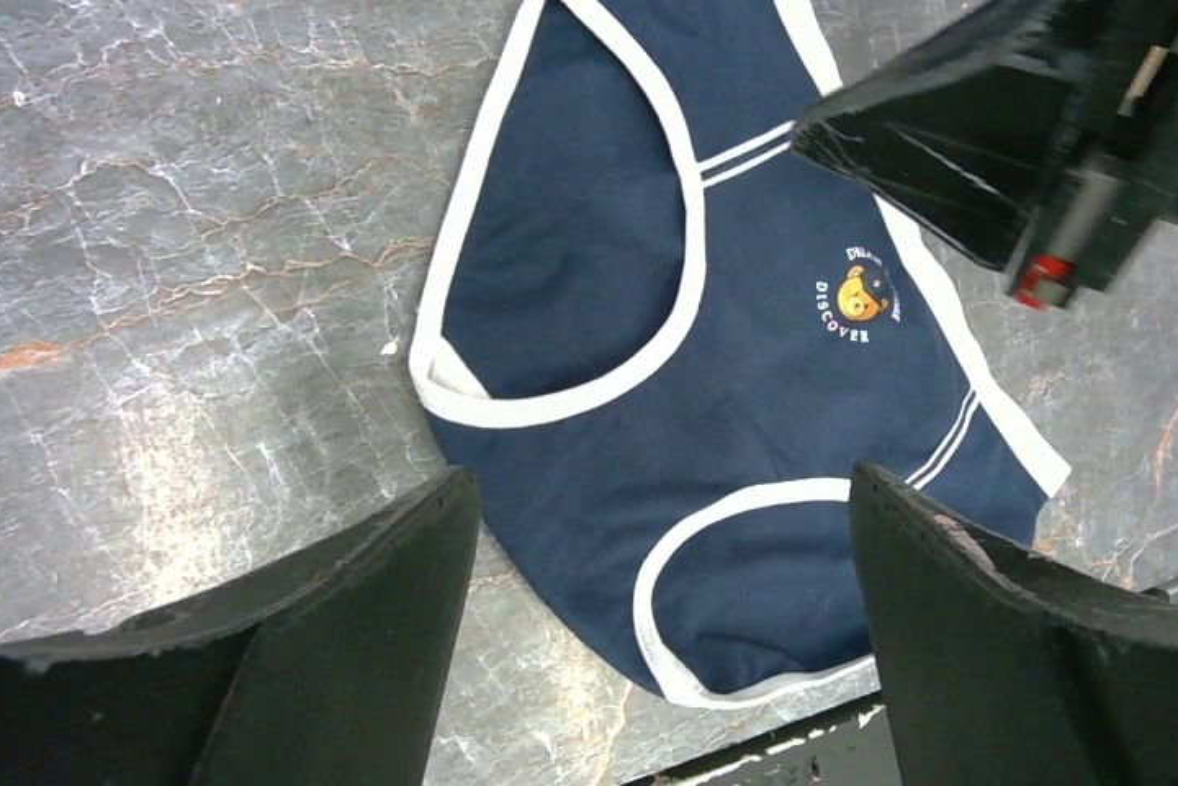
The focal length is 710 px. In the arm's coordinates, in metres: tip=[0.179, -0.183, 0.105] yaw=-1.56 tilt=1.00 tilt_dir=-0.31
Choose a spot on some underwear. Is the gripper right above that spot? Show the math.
Underwear: at (696, 343)
Going straight down, the gripper lands at: (539, 462)
Gap right in the picture: about 0.059 m
Gap up in the picture: about 0.041 m
Picture right, in the arm's axes = (cos(yaw), sin(yaw)) = (cos(-1.56), sin(-1.56)) = (0.011, -1.000)
Picture up, in the arm's axes = (-sin(yaw), cos(yaw)) = (1.000, 0.011)
Move = gap right * picture right + gap up * picture up = 0.059 * (0.011, -1.000) + 0.041 * (1.000, 0.011) = (0.042, -0.059) m
Goal = tip + move = (0.179, -0.183) + (0.042, -0.059) = (0.221, -0.242) m
Distance to move = sqrt(0.042^2 + (-0.059)^2) = 0.072 m
Lined up (within 0.02 m)? 0.072 >= 0.02, so no
